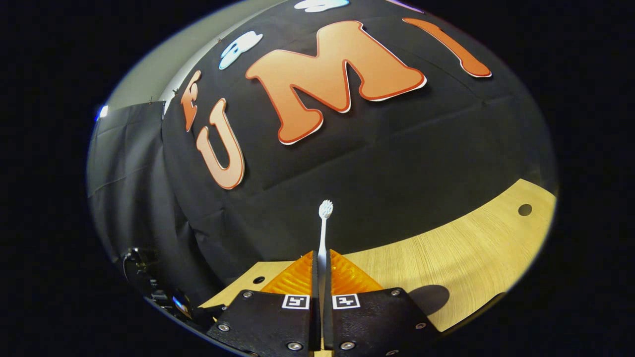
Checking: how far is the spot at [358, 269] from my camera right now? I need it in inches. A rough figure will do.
about 4 in
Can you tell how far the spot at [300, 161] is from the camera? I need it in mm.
about 368 mm
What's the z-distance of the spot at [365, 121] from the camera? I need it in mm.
about 285 mm
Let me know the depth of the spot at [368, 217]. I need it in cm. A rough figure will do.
about 37 cm
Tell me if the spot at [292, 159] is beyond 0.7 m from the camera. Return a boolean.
false
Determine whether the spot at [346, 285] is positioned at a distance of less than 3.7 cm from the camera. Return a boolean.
false
